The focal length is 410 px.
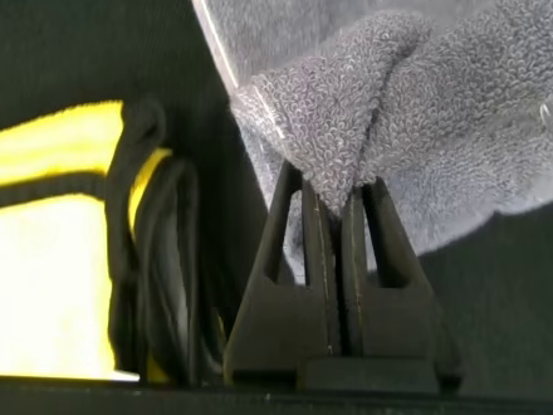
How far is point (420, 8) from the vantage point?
0.585 ft

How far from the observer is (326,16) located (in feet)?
0.599

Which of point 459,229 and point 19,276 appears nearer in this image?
point 19,276

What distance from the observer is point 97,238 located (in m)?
0.159

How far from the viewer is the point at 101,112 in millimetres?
166

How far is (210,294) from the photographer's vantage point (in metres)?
0.187

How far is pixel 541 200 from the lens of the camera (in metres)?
0.188

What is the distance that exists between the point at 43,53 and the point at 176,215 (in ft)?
0.341

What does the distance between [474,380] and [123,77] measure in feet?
0.754

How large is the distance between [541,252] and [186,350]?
172 mm

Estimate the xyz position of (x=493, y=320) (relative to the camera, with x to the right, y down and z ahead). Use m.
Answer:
(0.109, 0.056, 0.200)

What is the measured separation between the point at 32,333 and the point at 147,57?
131 millimetres

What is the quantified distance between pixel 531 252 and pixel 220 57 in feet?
0.575

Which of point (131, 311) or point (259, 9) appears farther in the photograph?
point (259, 9)

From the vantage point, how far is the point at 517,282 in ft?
0.645

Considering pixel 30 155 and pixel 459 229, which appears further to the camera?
pixel 459 229

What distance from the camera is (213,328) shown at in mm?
184

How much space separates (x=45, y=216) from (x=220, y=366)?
0.099 m

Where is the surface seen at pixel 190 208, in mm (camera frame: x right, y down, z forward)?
(-34, 0, 163)

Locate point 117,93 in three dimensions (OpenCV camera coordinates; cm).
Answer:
(-7.4, -5.3, 18.9)

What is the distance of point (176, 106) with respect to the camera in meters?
0.189
